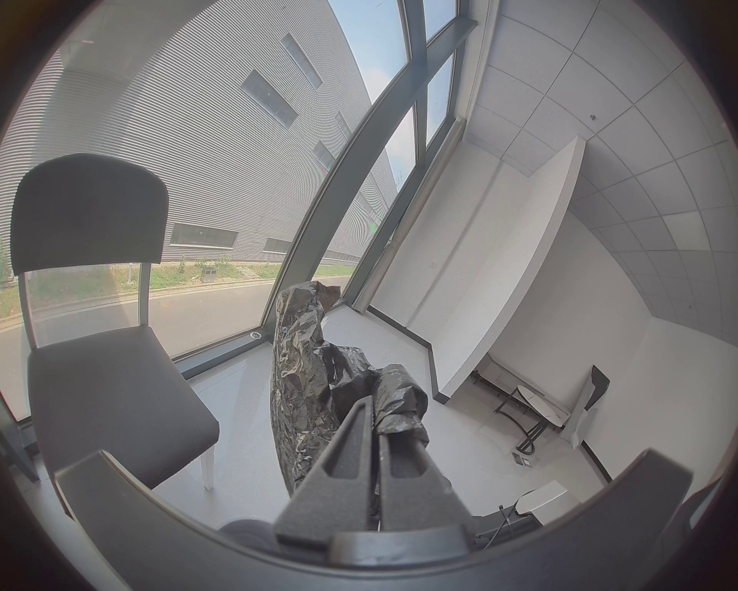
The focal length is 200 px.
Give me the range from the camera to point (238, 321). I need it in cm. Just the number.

99.4

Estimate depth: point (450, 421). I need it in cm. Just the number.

142.8

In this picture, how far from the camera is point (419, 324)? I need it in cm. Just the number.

284.1

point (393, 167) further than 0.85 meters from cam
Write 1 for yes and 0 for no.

1

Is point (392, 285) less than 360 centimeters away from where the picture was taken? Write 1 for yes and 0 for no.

1

